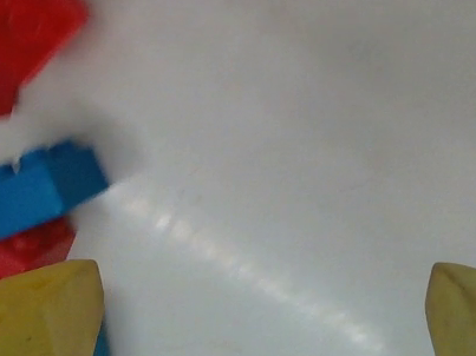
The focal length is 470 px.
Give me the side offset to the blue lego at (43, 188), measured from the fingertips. left by 7.5 centimeters
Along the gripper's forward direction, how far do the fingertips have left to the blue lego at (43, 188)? 6.0 centimeters
